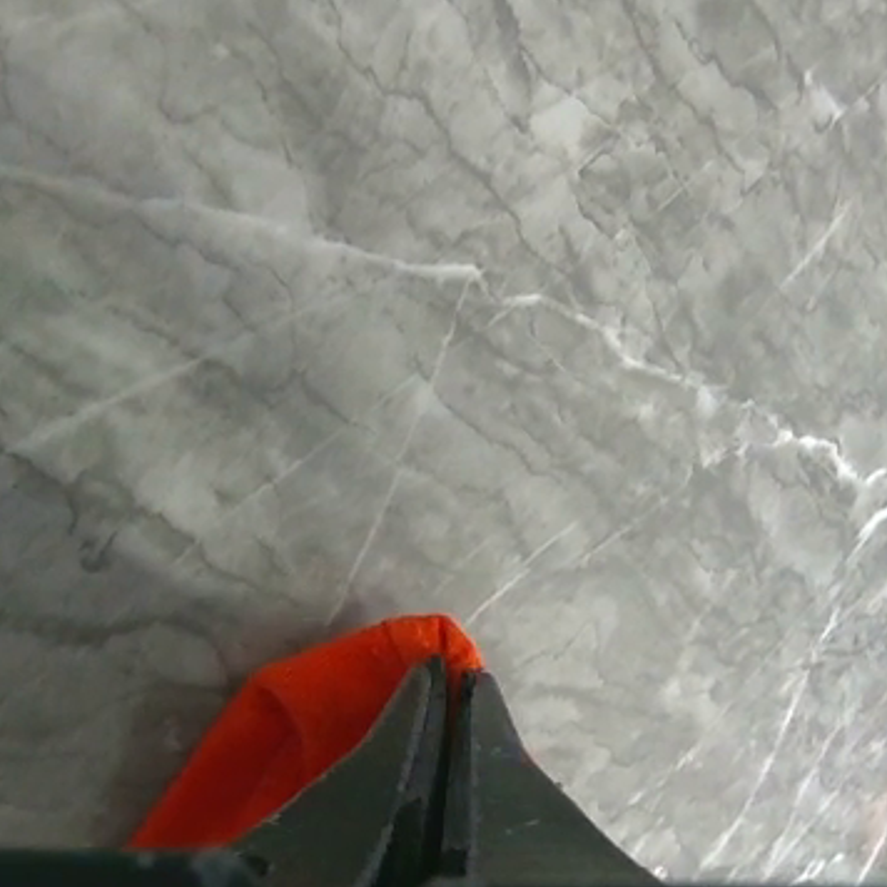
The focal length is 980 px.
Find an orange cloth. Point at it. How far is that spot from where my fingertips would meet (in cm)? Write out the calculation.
Where the fingertips would meet: pixel (458, 690), depth ~ 14.9 cm
Orange cloth: pixel (305, 706), depth ~ 15.3 cm
Forward = object depth - fingertip depth = 15.3 - 14.9 = 0.4 cm
Right of the fingertips ~ -2.4 cm
Down from the fingertips ~ 0.3 cm
Straight-line distance = sqrt(forward**2 + right**2 + down**2) = sqrt(0.4**2 + (-2.4)**2 + 0.3**2) = 2.5 cm
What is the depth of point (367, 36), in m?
0.13
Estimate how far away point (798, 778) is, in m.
0.31
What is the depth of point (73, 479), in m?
0.12
